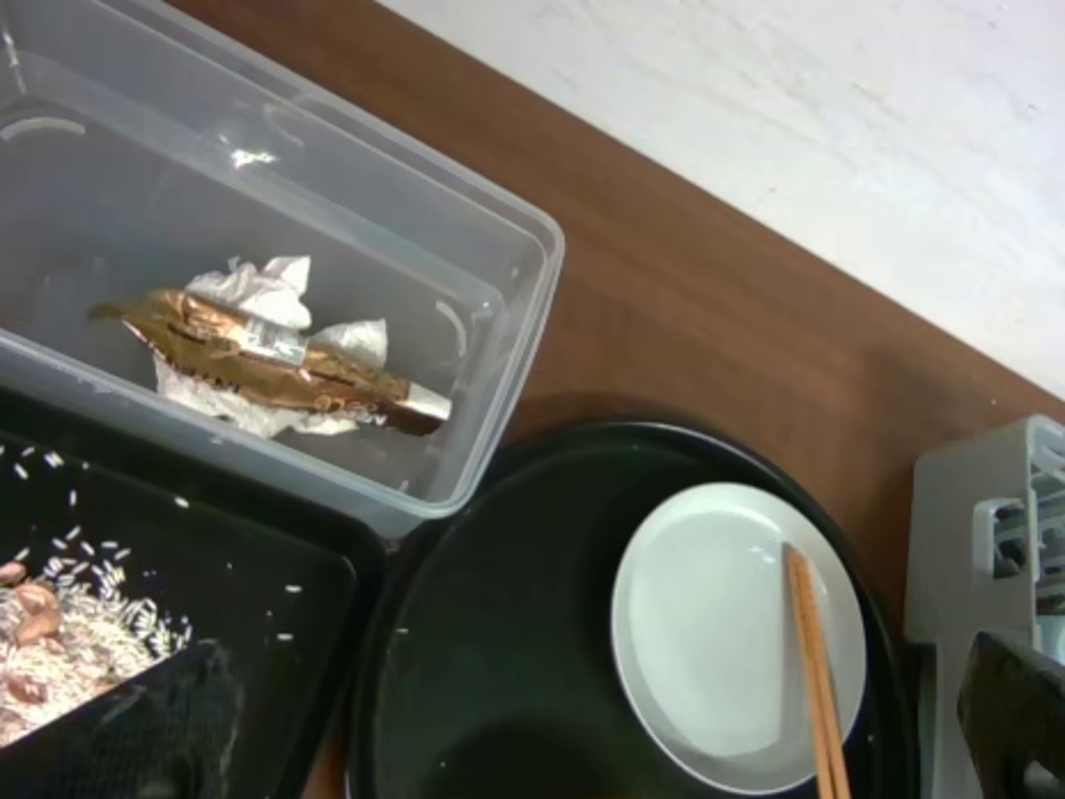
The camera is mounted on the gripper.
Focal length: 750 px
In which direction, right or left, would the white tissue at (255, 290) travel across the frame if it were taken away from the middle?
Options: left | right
left
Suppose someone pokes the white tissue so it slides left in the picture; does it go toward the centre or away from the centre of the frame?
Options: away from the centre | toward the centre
away from the centre
